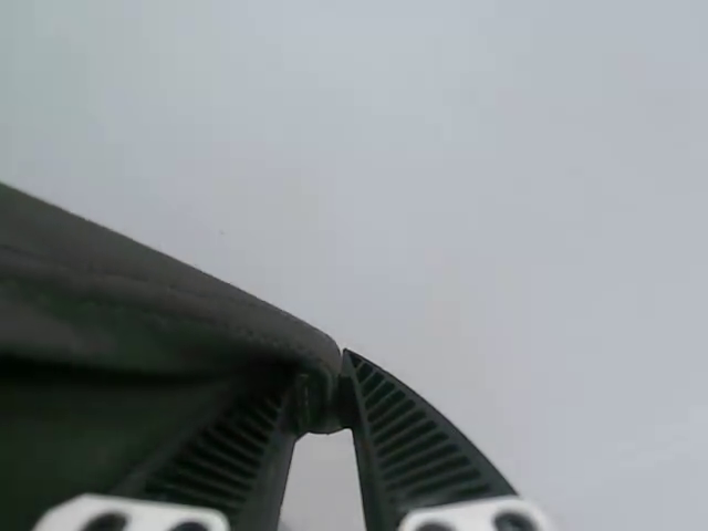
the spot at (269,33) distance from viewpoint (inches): 15
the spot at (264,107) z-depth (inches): 15
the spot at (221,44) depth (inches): 15
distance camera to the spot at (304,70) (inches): 15
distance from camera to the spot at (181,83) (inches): 15
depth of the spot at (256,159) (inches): 15
